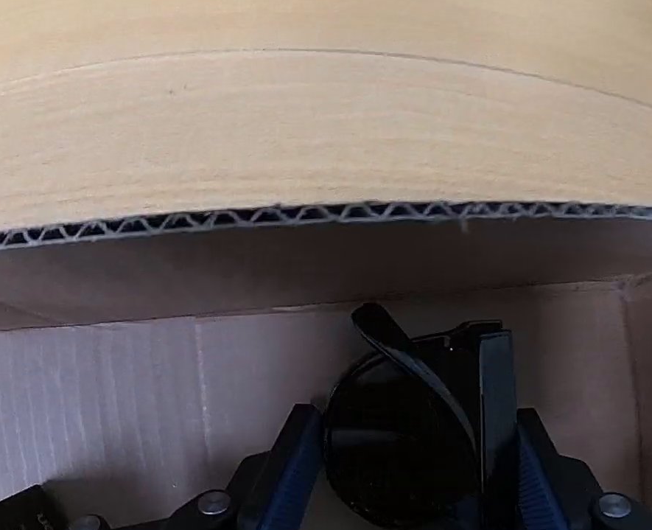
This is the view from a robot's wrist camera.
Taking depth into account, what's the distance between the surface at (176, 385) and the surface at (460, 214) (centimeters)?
9.8 centimeters
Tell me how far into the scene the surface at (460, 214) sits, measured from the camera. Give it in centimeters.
7.2 centimeters
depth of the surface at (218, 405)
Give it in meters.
0.127 meters
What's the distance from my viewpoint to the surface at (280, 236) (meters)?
0.074 meters
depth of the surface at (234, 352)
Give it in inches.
5.2 inches
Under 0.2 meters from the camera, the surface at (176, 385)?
Yes
